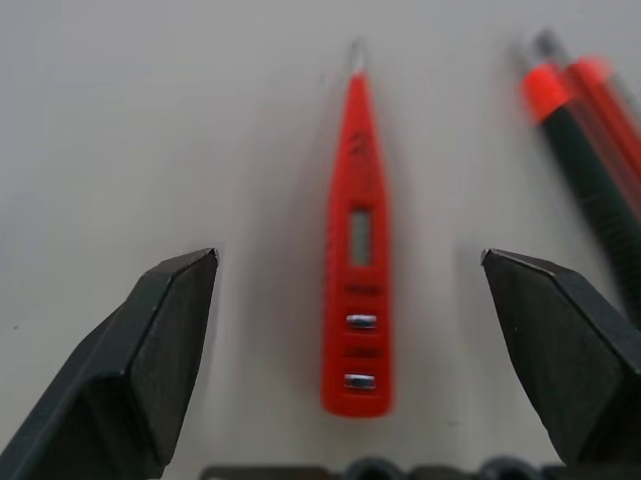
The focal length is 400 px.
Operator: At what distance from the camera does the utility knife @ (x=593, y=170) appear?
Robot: Roughly 12.1 cm from the viewpoint.
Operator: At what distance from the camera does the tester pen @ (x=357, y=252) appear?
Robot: Roughly 10.2 cm from the viewpoint.
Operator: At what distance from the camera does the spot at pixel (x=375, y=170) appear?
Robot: Roughly 11.2 cm from the viewpoint.
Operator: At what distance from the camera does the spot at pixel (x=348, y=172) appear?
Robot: Roughly 11.1 cm from the viewpoint.
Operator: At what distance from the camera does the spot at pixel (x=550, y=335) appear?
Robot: Roughly 7.3 cm from the viewpoint.
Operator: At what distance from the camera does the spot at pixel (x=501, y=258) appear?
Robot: Roughly 9.5 cm from the viewpoint.
